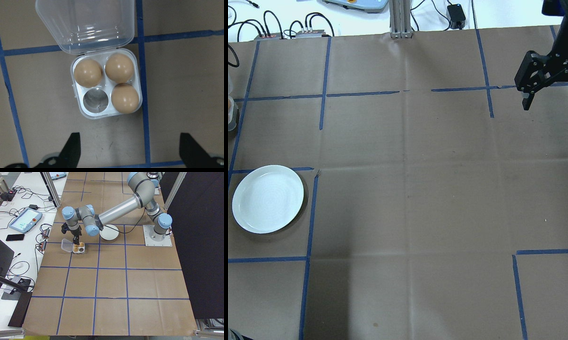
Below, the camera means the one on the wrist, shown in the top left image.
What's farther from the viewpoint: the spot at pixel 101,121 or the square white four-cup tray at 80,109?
The spot at pixel 101,121.
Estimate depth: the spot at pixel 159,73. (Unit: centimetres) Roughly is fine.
Approx. 28 cm.
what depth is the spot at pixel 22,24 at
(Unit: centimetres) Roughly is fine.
Approx. 26 cm.
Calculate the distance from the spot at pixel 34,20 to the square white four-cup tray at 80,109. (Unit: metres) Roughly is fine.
Approx. 0.16 m.
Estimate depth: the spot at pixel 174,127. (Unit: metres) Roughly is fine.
Approx. 0.30 m.
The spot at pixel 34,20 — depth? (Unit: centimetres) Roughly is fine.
Approx. 26 cm.
